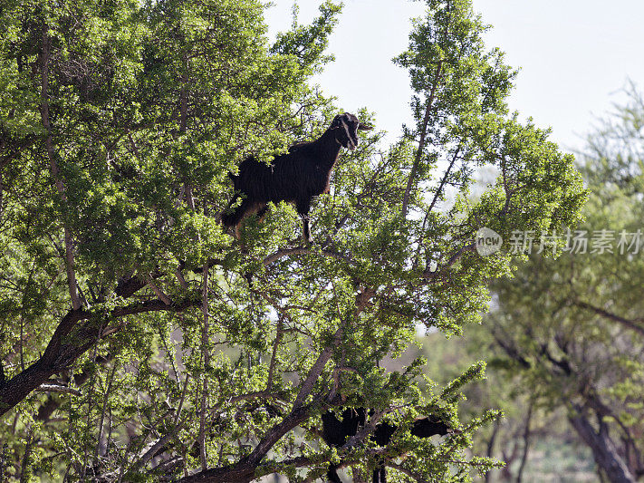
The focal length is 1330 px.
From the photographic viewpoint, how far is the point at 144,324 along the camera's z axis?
717 inches

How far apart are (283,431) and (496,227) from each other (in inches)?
134

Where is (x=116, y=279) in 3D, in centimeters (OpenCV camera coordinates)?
(-214, 40, 1386)

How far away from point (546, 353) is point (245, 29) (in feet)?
97.2

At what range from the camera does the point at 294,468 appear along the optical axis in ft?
47.2

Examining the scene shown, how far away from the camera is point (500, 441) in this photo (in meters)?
67.1

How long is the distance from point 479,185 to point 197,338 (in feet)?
89.9

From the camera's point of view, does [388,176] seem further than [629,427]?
No

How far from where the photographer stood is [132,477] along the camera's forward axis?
14.3 metres

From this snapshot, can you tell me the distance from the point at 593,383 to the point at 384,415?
2834 cm

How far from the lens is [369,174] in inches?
645

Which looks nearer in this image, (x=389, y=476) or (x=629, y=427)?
(x=389, y=476)

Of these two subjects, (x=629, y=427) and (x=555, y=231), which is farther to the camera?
(x=629, y=427)

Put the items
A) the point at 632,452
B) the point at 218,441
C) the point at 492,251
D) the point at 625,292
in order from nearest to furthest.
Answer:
the point at 492,251, the point at 218,441, the point at 625,292, the point at 632,452

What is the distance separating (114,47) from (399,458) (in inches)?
223

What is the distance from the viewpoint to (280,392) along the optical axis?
16.1 m

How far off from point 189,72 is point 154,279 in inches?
95.0

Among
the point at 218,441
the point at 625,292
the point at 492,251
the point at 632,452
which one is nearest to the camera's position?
the point at 492,251

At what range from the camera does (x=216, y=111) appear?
14392 millimetres

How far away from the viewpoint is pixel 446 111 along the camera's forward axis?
14.8m

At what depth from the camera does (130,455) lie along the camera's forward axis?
17.4 m

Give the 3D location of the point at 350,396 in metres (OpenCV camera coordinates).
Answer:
(0.33, 1.74, 15.02)

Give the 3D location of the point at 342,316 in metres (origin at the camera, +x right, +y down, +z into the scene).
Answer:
(0.23, 0.83, 14.75)
